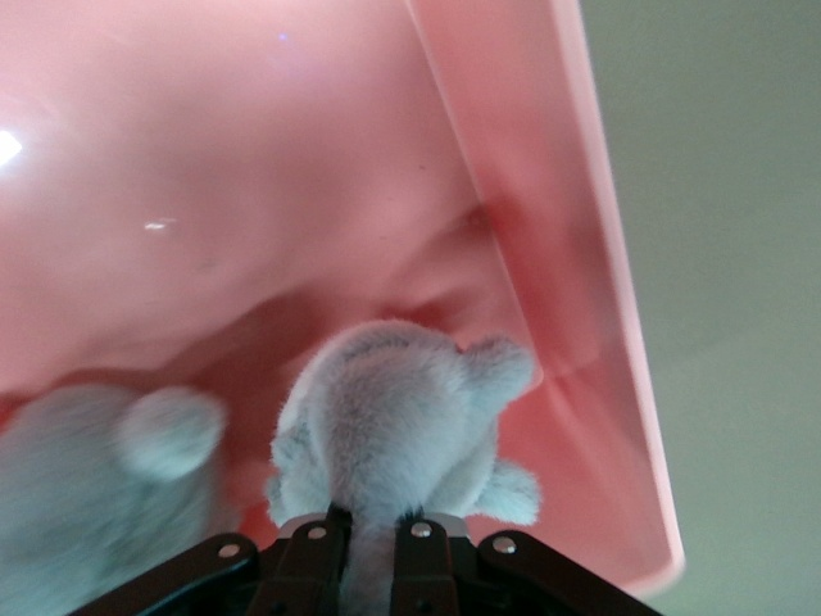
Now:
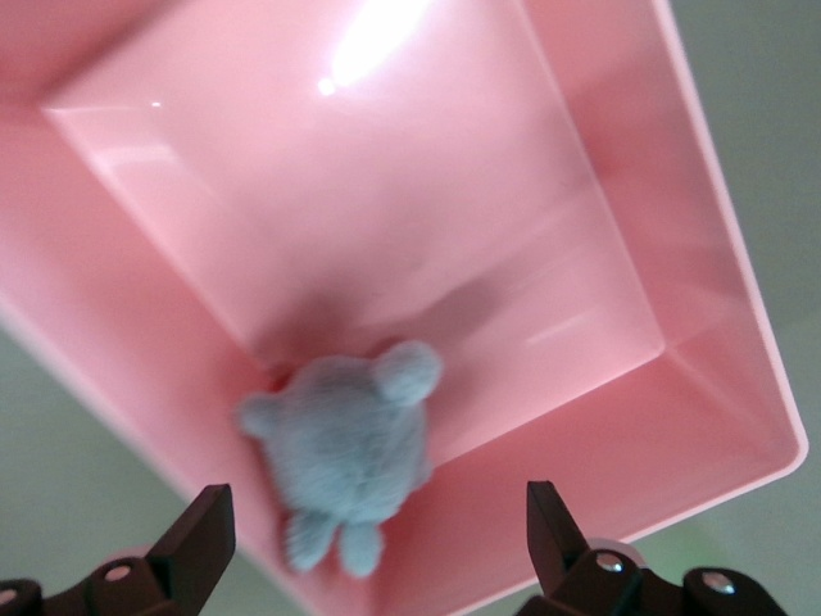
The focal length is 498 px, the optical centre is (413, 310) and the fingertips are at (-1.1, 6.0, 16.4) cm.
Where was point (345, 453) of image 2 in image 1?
[59, 557]
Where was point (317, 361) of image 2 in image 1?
[55, 395]
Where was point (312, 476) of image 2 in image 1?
[0, 592]
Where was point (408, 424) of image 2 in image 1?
[178, 494]
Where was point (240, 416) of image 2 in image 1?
out of view
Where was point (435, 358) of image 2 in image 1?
[211, 415]
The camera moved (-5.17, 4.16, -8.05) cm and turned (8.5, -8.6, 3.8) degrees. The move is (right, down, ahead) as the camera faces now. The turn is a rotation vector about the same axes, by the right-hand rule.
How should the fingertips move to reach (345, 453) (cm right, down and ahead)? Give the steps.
In image 1: (59, 557)
Lens distortion: small
Without the rotation = (59, 557) rotated by (-8.5, 8.6, -3.8) degrees = (155, 650)
Parallax in y = 650 - 453 = 197 px
Pixels from centre = 650 - 310 = 340 px
Depth = (focal length × move down - pixels from centre × move ahead) / parallax = (498 × 4.16 - 340 × (-8.05)) / 197 = (2071.68 - (-2737)) / 197 = 4808.68 / 197 = 24.4 cm
Right of the camera = (x - centre x) × depth / focal length = (345 - 413) × 24.4 / 498 = -3.3 cm
Down from the camera = (y - centre y) × depth / focal length = (453 - 310) × 24.4 / 498 = 7.0 cm
From the fingertips = (right, down, depth) - fingertips = (-3.3, 7.0, 24.4) - (-1.1, 6.0, 16.4) = (-2.2, 1.0, 8.0) cm
Between the fingers? no
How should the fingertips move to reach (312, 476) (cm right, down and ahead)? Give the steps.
In image 1: (0, 592)
Lens distortion: small
Without the rotation = (0, 592) rotated by (-8.5, 8.6, -3.8) degrees = (101, 687)
Parallax in x = 101 - 312 = -211 px
Pixels from centre = 101 - 413 = -312 px
Depth = (focal length × move right - pixels from centre × move ahead) / parallax = (498 × (-5.17) - (-312) × (-8.05)) / (-211) = (-2574.66 - 2511.6) / (-211) = -5086.26 / (-211) = 24.1 cm
Right of the camera = (x - centre x) × depth / focal length = (312 - 413) × 24.1 / 498 = -4.9 cm
Down from the camera = (y - centre y) × depth / focal length = (476 - 310) × 24.1 / 498 = 8.0 cm
From the fingertips = (right, down, depth) - fingertips = (-4.9, 8.0, 24.1) - (-1.1, 6.0, 16.4) = (-3.8, 2.0, 7.7) cm
Between the fingers? no
